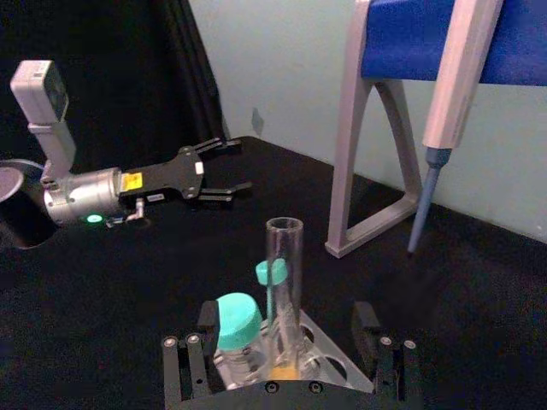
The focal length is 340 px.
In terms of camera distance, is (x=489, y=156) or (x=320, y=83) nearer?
(x=489, y=156)

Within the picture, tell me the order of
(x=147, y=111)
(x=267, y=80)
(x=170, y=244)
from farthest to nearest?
(x=147, y=111)
(x=267, y=80)
(x=170, y=244)

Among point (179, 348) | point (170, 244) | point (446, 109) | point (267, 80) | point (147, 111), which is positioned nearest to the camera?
point (179, 348)

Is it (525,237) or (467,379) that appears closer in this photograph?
(467,379)

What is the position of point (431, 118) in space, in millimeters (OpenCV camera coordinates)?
(117, -64, 246)

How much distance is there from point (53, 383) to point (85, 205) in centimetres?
18.0

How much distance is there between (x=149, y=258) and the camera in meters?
0.492

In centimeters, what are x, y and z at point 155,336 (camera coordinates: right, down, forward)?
(-12.5, 14.1, 35.9)

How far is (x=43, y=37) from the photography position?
769 millimetres

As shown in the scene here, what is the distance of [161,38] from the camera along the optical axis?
2.930ft

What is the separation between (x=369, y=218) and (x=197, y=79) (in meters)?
0.689

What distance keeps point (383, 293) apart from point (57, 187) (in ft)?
1.193

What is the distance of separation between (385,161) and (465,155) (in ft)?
0.446

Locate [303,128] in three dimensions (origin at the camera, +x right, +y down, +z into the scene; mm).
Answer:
(66, -157, 689)

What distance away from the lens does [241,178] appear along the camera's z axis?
67.5 centimetres

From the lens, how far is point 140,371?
0.323 meters

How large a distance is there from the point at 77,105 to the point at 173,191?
0.641 m

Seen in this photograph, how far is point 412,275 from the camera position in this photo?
36.8cm

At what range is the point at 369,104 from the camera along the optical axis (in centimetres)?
51.1

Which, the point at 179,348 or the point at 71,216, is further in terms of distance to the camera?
the point at 71,216

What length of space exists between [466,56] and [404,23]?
3.42 inches

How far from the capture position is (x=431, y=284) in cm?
35.2

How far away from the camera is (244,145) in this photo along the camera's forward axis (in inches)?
33.61
